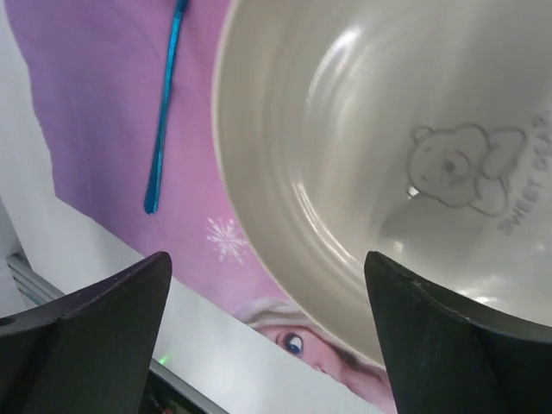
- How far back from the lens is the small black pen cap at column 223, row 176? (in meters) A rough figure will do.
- I can't see the small black pen cap here.
- Compute the norm of the vector from the surface at column 511, row 115 to the thin blue utensil at column 165, row 112. (in meters) A rough figure will do.
- 0.16 m
- Can you see whether the cream round dish at column 371, row 128 or the surface at column 508, row 97 is farther from the camera?
- the cream round dish at column 371, row 128
